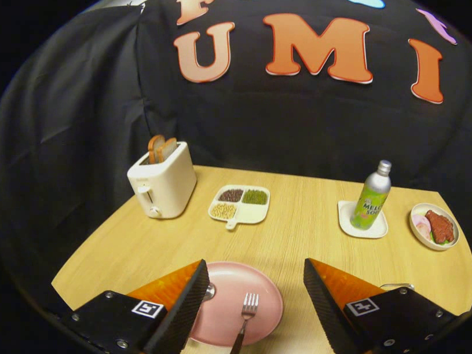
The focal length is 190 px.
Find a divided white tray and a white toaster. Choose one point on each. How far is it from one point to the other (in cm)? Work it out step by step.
Divided white tray: at (252, 213), depth ≈ 49.3 cm
White toaster: at (163, 186), depth ≈ 42.2 cm
Offset across the image ≈ 23.0 cm
Depth offset = 49.3 − 42.2 = 7.1 cm
Straight-line distance = √(offset across the image² + depth offset²) = √(23.0² + 7.1²) = 24.1 cm
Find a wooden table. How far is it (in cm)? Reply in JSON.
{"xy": [297, 229], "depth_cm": 45.2}
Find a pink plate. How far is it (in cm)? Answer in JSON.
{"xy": [261, 299], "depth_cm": 27.9}
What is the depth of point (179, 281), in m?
0.103
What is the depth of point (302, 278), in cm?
32.5
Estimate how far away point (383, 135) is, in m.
0.541
